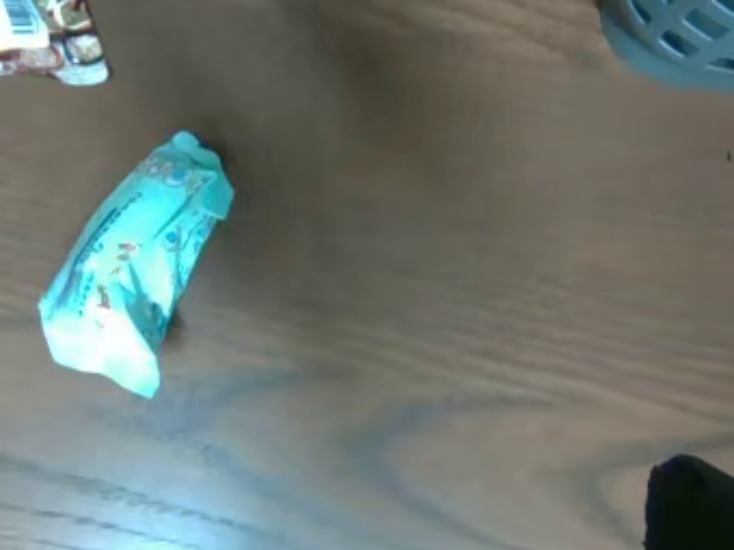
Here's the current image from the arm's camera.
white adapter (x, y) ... not in the image
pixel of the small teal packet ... (137,259)
